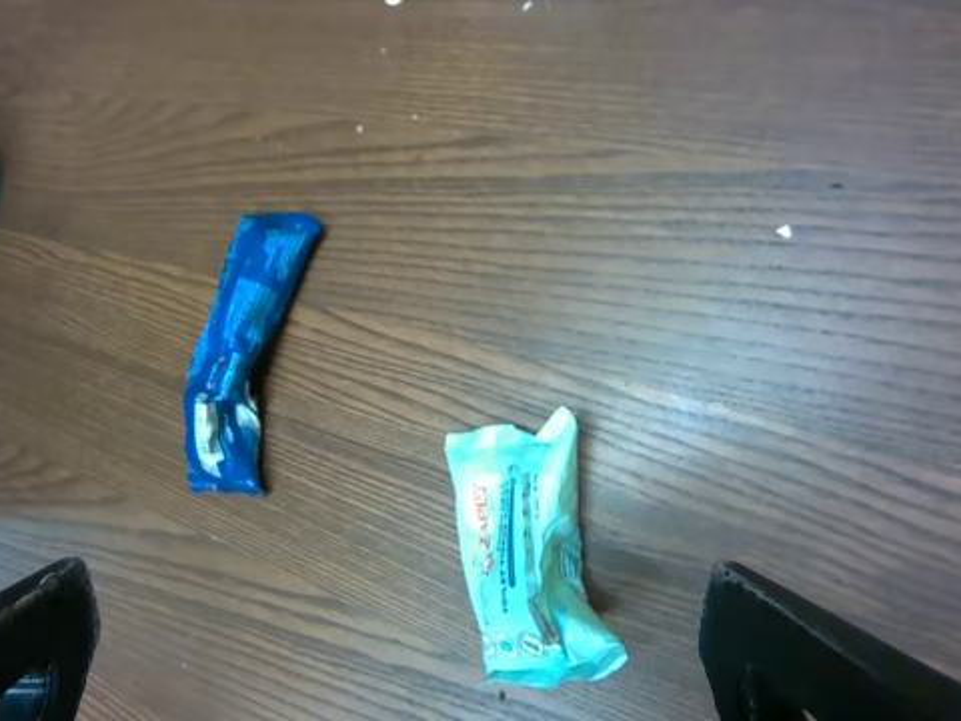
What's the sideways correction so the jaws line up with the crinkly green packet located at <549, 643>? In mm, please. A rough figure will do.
Approximately 67 mm to the right.

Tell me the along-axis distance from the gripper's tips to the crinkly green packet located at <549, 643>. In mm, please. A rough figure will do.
135 mm from the fingertips.

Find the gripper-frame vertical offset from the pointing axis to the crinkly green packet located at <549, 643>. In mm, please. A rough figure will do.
That's 161 mm down, gripper frame.

